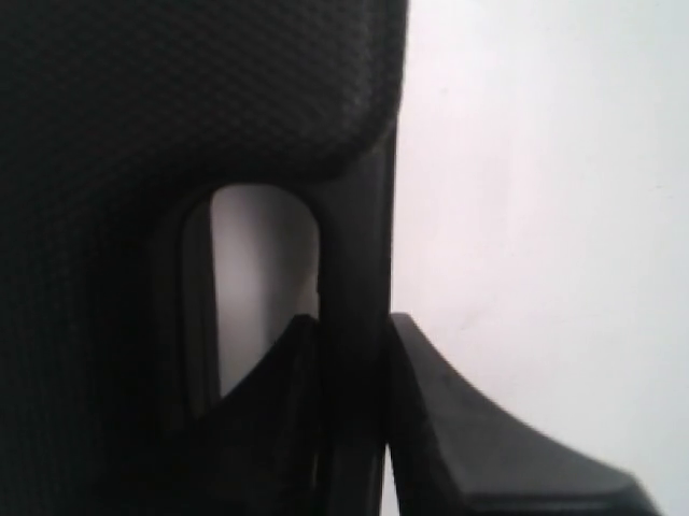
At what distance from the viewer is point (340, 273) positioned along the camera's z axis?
96mm

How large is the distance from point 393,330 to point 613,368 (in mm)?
106

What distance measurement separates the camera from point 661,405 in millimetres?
181

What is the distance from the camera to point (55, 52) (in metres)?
0.076

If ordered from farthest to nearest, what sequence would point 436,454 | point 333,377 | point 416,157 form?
point 416,157
point 333,377
point 436,454

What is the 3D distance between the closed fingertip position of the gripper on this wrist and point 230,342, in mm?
47

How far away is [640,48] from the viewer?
14.2 cm

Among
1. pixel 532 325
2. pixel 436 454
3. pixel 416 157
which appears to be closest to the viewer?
pixel 436 454

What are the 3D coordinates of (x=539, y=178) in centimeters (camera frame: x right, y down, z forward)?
(5.5, -1.6, 15.0)

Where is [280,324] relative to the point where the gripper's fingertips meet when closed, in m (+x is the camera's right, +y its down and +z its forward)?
(-0.020, -0.008, 0.032)

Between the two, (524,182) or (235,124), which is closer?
(235,124)

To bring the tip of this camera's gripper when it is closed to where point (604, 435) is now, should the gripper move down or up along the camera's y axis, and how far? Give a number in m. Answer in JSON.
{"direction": "down", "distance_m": 0.034}

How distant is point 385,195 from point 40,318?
0.060m

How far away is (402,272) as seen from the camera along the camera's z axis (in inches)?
6.02

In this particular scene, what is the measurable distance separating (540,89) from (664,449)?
0.448 ft

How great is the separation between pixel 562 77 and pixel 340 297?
3.58 inches

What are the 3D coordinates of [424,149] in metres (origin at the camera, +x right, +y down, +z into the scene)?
(0.022, -0.023, 0.143)

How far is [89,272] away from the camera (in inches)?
3.31

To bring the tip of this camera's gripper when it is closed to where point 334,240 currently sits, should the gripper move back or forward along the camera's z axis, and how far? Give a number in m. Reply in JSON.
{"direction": "back", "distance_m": 0.026}

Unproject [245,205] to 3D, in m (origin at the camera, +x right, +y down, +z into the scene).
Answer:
(-0.026, -0.008, 0.141)

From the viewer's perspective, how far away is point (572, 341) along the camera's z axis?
168 mm

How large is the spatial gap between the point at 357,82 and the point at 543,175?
89mm

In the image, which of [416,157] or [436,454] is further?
[416,157]

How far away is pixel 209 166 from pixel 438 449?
0.052 metres

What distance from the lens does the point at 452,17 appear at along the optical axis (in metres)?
0.134

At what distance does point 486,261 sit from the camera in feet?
0.510

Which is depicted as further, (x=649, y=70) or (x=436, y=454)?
(x=649, y=70)
